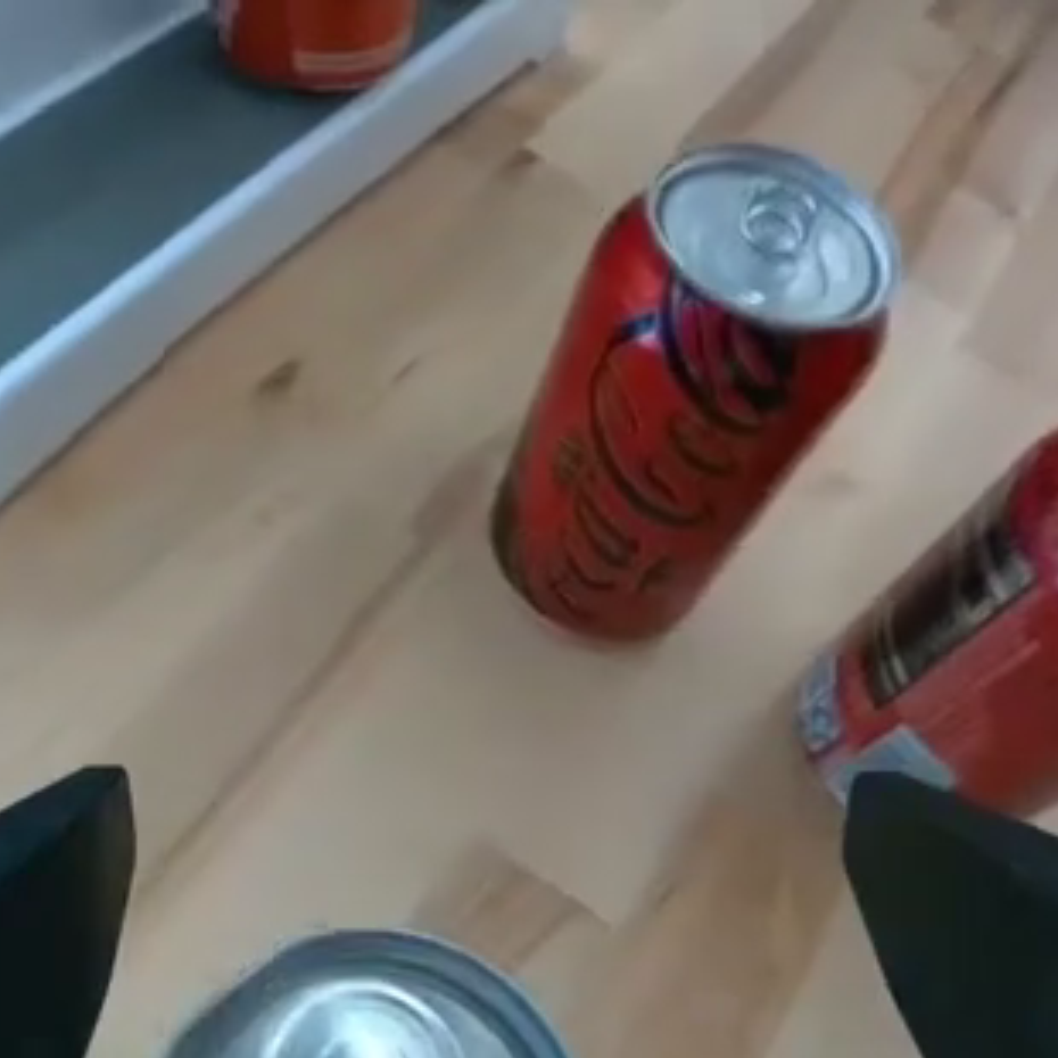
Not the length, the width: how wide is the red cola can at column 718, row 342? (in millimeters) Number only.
59

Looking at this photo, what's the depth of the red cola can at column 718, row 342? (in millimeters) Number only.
216

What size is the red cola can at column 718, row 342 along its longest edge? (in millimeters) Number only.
127

